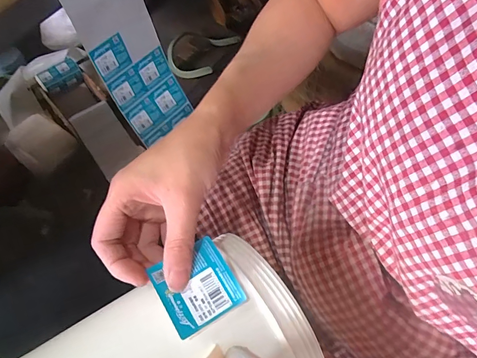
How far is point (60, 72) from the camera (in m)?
1.023
